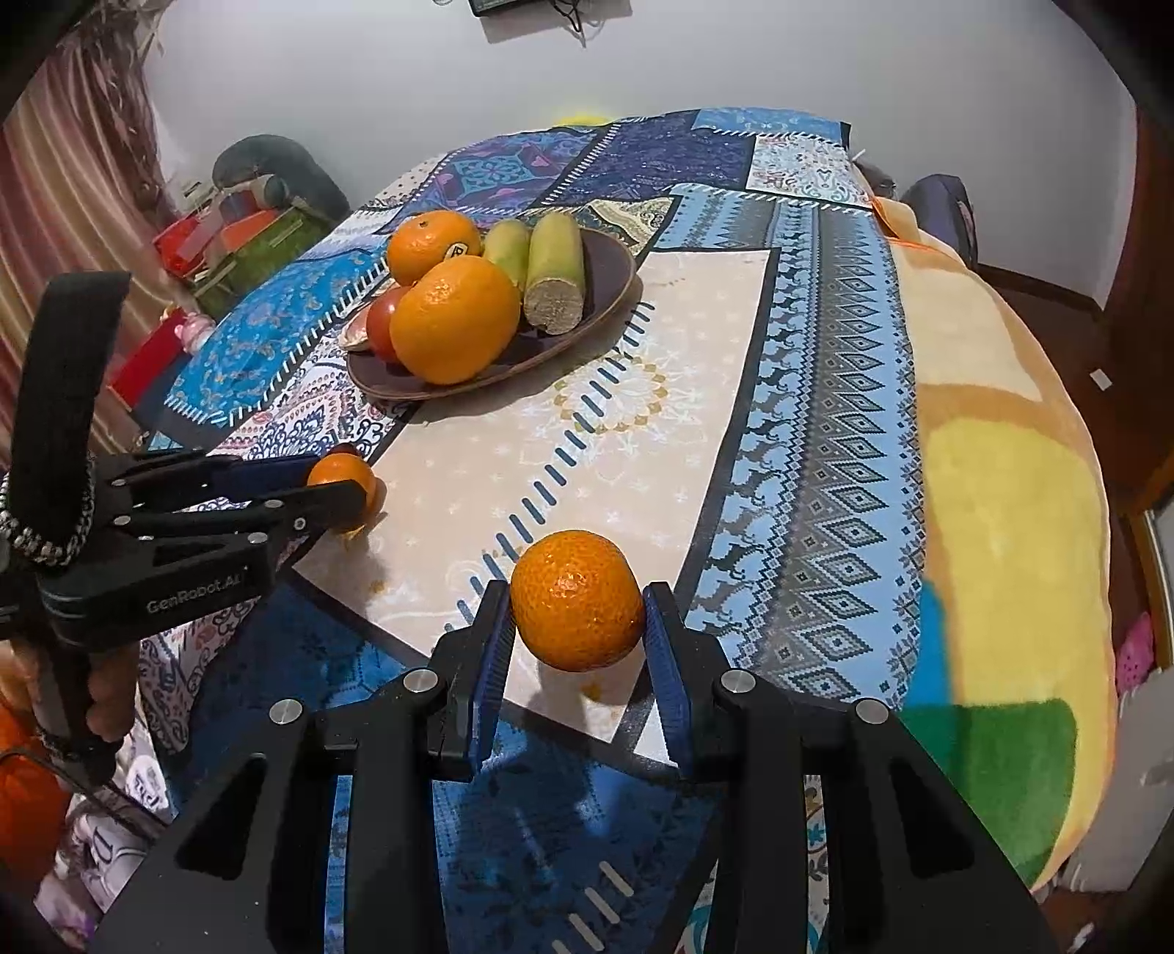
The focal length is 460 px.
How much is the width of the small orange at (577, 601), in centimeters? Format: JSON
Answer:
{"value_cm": 3.1}
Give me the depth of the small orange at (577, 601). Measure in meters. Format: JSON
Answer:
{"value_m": 0.102}
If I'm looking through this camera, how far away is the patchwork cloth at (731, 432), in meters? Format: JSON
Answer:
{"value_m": 0.181}
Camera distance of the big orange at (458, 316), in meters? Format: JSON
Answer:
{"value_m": 0.181}
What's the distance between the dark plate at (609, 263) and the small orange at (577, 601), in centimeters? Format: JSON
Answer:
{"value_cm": 22.3}
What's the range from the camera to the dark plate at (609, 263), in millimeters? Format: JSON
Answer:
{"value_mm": 253}
